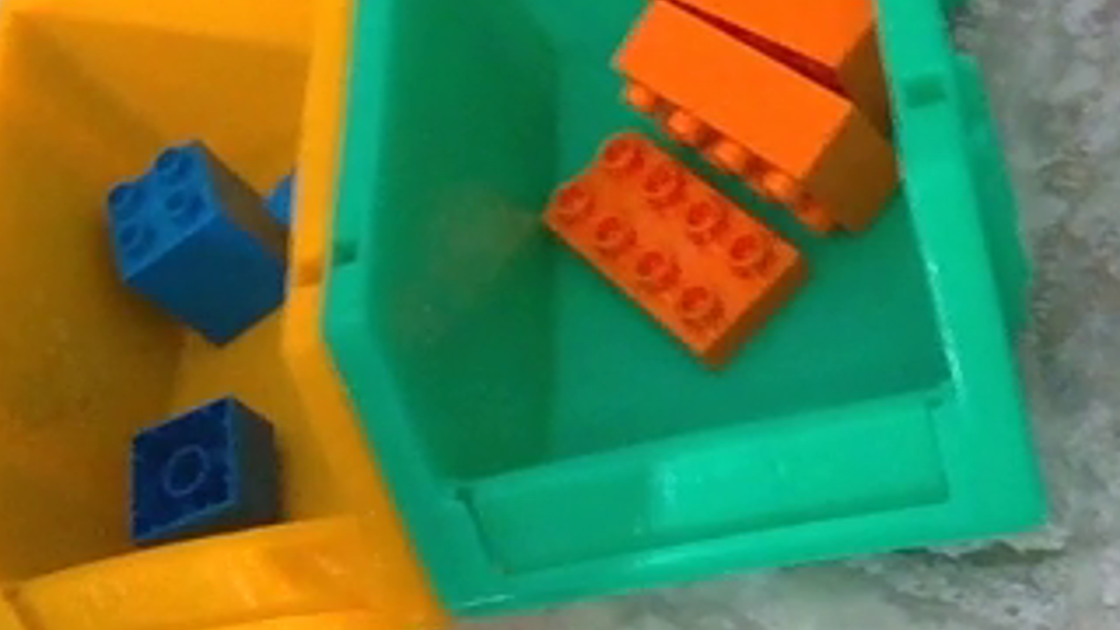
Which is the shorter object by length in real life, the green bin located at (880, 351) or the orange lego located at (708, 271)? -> the orange lego
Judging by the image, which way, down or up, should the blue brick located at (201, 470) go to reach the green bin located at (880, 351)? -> up
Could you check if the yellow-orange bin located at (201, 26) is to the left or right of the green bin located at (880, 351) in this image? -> left
